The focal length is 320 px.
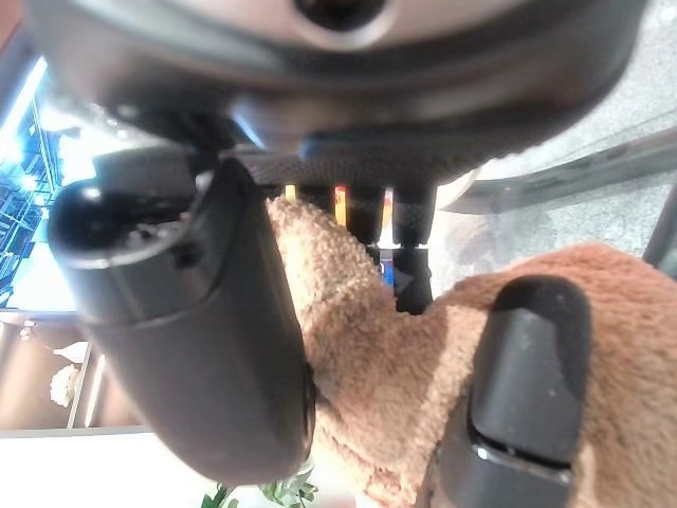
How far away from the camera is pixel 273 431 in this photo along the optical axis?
0.243 ft

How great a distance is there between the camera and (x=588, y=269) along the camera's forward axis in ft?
0.273

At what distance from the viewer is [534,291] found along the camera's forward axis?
65 millimetres

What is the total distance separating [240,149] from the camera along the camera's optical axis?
64mm

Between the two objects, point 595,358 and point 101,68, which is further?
point 595,358

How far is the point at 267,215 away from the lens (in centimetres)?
6.5

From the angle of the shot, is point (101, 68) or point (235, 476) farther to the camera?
point (235, 476)

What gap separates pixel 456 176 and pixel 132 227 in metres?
0.072

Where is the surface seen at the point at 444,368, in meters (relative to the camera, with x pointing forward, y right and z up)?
(0.073, 0.024, -0.024)

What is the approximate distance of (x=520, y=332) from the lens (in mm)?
62

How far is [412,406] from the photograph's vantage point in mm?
74

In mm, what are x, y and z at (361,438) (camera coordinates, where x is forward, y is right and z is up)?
(79, 6, -43)

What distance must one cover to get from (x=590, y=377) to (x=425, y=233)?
6.5 cm

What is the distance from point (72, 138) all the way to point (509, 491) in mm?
98

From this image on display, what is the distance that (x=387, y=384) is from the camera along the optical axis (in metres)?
0.076

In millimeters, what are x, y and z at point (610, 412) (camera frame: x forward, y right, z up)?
(67, 58, -31)

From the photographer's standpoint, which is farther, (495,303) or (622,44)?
(495,303)

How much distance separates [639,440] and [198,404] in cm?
9.1

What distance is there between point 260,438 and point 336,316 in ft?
0.108

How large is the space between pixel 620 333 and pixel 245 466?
3.58 inches

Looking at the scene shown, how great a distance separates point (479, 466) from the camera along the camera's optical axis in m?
0.061
